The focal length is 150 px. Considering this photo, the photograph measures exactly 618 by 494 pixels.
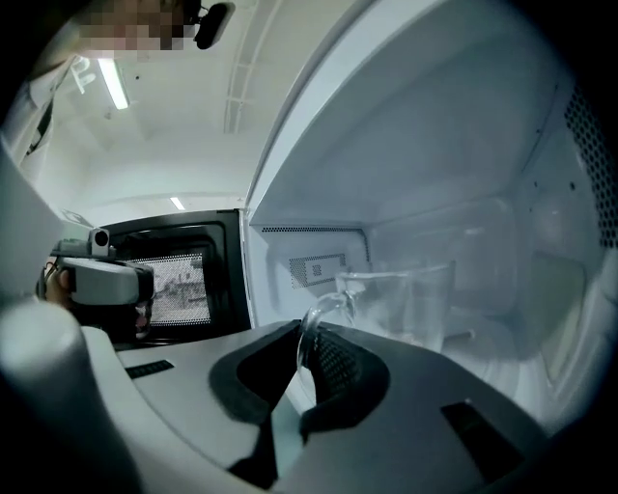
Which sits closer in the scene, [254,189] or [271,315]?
[254,189]

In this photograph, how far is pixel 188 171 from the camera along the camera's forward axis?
1895 mm

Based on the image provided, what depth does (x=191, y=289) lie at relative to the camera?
7.17 inches

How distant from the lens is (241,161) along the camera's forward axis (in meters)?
2.33

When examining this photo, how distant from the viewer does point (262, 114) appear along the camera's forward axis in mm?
1982

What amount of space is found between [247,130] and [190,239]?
3.28m

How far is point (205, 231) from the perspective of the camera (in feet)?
0.61

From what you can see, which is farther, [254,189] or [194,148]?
[194,148]

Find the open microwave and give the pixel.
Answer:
(454, 155)

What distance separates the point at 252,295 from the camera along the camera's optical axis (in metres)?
0.20

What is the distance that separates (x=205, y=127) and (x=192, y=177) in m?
1.03

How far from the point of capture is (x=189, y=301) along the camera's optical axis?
0.18 m

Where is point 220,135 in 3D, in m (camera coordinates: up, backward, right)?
(2.068, -2.076, -1.618)

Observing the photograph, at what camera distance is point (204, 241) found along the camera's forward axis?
0.19 meters

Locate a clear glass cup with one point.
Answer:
(410,299)

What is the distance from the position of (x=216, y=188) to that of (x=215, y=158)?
57.4cm

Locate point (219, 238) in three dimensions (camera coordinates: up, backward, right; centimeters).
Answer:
(1.2, -19.3, -12.8)

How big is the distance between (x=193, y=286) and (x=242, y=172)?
9.154 feet

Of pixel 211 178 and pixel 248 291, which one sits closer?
pixel 248 291
